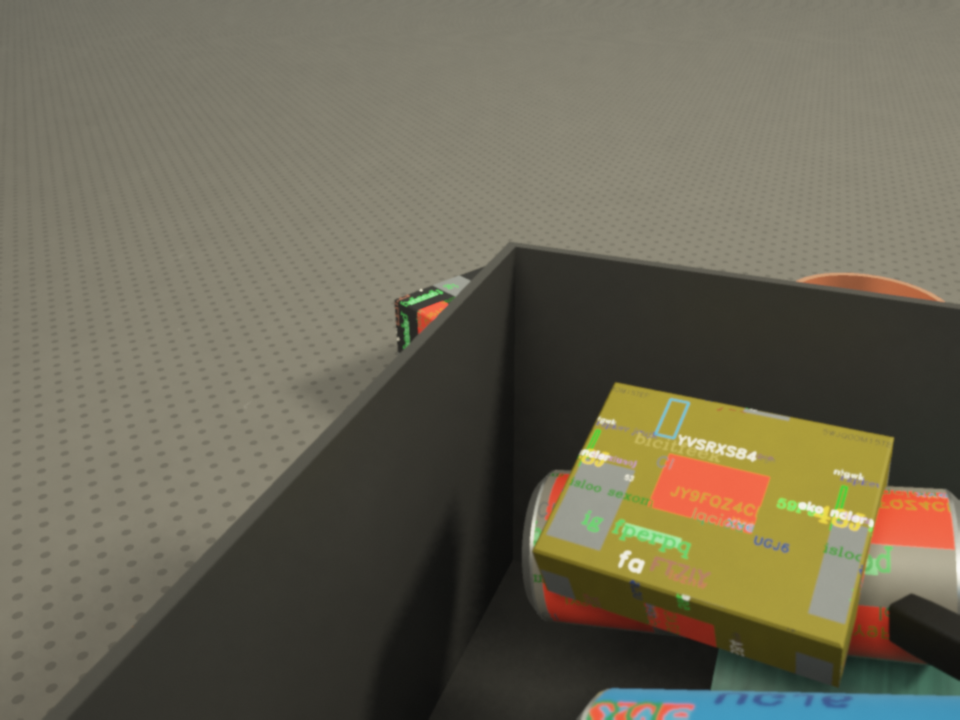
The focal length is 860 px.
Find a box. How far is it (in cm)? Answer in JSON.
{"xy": [721, 526], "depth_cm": 25.4}
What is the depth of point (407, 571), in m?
0.300
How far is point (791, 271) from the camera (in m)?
0.736
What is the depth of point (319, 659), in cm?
24.8
